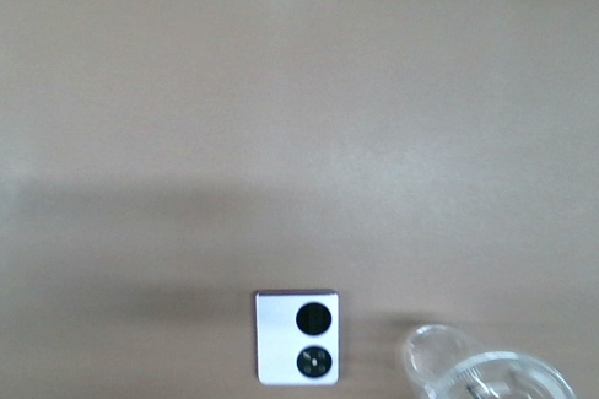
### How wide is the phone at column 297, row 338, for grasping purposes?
It measures about 7.6 centimeters.

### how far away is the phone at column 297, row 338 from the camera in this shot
Somewhere near 43.4 centimeters.

